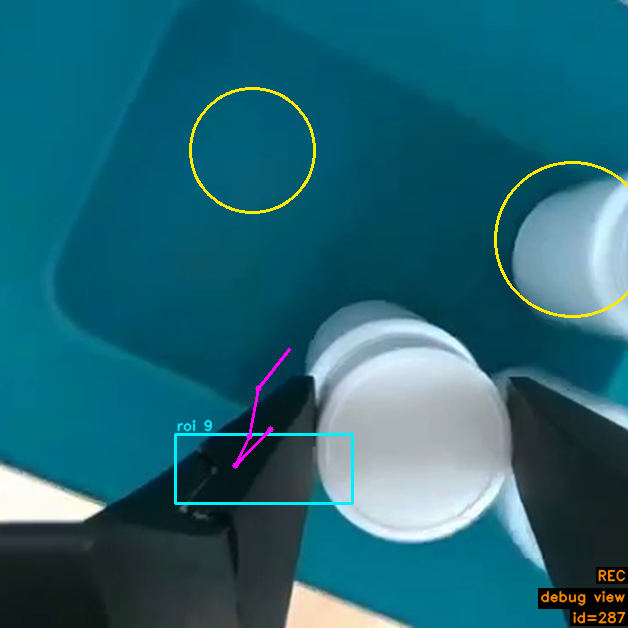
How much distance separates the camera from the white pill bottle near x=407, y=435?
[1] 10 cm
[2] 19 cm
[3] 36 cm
[1]
